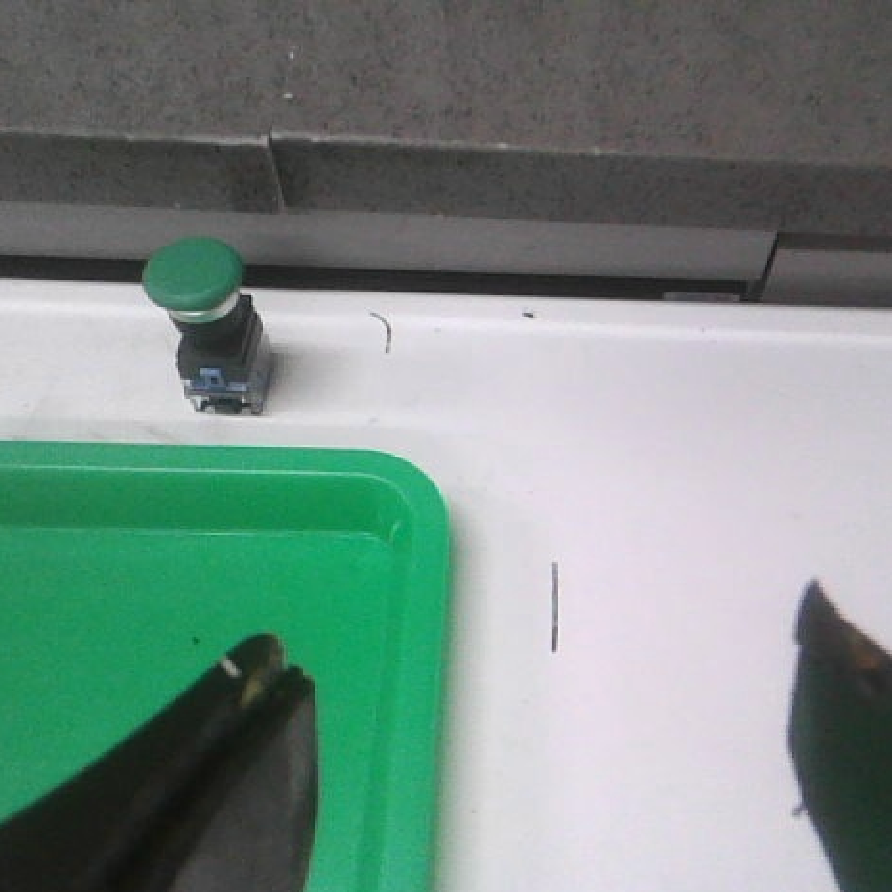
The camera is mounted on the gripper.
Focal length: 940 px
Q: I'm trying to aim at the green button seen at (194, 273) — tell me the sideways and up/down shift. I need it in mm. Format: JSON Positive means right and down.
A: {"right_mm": -134, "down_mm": -2}
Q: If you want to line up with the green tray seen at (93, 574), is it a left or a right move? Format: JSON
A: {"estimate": "left"}
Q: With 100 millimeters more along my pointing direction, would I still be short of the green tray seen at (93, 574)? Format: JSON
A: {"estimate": true}
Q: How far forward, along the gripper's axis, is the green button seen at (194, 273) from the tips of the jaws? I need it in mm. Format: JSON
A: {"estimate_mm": 268}
